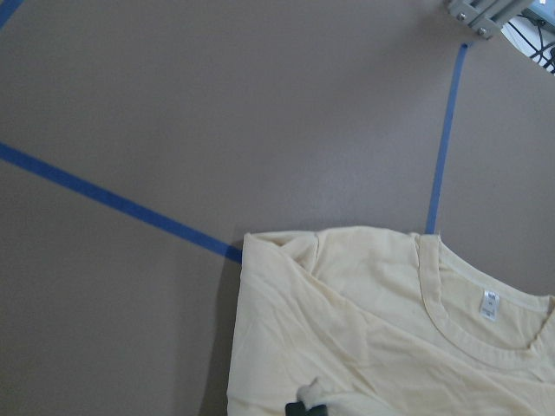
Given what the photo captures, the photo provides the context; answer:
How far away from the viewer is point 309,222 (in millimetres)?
344

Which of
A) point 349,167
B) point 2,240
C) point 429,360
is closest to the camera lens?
point 2,240

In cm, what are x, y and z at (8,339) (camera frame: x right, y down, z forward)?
(-16.4, 7.9, 24.4)

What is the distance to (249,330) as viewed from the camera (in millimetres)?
289

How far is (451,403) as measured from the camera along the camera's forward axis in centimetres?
34.5

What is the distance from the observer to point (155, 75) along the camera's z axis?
0.33 metres

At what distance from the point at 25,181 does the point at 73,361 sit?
0.12 m

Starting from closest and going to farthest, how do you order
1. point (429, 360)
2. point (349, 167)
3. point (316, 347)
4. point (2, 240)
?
point (2, 240) < point (316, 347) < point (429, 360) < point (349, 167)

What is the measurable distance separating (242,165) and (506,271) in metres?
0.29

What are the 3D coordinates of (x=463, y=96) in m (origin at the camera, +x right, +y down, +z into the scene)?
(0.213, -0.131, 0.462)

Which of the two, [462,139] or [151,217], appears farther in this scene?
[462,139]

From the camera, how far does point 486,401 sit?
0.36 metres

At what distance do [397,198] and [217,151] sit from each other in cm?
17.8

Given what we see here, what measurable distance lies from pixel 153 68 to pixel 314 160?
155 mm

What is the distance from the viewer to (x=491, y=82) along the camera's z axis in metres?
0.49

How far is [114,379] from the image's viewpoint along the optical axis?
0.852ft

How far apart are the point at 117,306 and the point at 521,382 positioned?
365 mm

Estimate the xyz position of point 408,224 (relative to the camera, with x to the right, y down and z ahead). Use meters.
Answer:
(0.125, 0.014, 0.384)

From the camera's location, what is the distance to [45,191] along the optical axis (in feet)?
0.90

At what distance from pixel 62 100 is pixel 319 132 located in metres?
0.21

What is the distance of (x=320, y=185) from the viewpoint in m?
0.36

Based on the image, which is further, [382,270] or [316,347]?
[382,270]
